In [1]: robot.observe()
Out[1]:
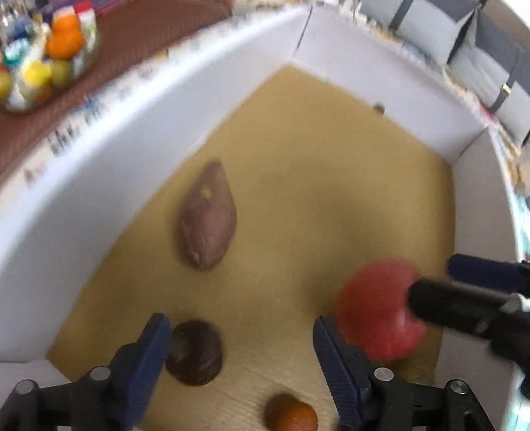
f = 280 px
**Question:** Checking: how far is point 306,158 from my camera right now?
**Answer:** 10.6 inches

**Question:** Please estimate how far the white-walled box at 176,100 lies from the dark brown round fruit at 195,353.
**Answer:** 6.2 inches

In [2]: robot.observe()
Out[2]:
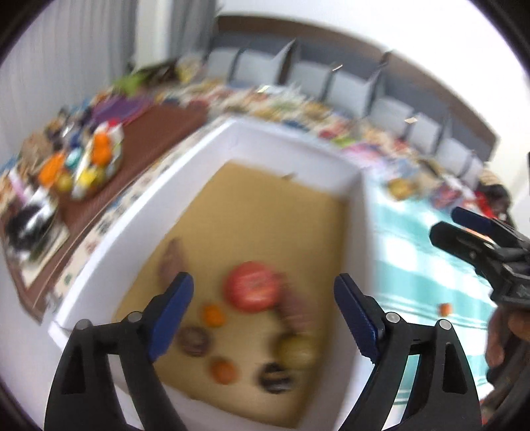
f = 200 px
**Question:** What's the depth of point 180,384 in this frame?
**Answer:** 6.8 inches

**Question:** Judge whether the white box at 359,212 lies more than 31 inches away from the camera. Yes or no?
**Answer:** no

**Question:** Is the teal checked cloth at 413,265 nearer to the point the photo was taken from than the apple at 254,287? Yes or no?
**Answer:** no

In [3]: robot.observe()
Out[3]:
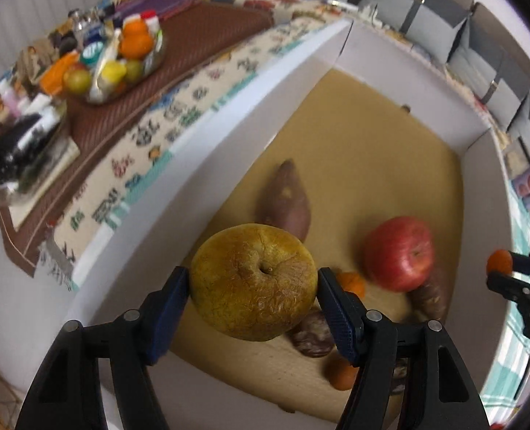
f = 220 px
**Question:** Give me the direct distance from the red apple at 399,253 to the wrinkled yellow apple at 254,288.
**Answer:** 4.8 inches

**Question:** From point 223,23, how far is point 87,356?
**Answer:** 29.8 inches

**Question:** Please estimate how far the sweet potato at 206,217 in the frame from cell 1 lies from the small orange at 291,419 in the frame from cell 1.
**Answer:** 5.5 inches

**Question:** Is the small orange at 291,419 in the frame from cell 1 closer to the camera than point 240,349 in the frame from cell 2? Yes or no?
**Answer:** yes

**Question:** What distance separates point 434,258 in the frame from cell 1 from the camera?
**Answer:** 10.1 inches

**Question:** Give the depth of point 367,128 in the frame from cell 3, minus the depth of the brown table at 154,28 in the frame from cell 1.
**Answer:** -9.3 inches

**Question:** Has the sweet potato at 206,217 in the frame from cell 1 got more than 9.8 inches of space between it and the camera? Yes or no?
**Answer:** no

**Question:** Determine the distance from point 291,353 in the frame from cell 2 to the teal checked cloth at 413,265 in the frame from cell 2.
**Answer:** 13.3 inches

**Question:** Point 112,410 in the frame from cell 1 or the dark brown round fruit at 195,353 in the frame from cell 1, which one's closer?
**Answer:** point 112,410 in the frame from cell 1

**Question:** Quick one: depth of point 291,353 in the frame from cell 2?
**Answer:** 7.6 inches

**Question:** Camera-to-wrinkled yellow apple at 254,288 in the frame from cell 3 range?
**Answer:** 3.8 inches

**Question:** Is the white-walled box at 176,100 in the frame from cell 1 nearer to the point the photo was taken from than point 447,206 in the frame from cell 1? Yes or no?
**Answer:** yes

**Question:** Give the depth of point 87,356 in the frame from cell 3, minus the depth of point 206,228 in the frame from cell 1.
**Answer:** -4.6 inches

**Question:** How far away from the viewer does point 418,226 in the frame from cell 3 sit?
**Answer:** 6.3 inches

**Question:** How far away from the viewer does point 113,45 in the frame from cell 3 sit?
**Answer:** 10.6 inches

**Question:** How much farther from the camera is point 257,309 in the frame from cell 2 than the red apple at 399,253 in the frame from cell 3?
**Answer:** 2.7 inches

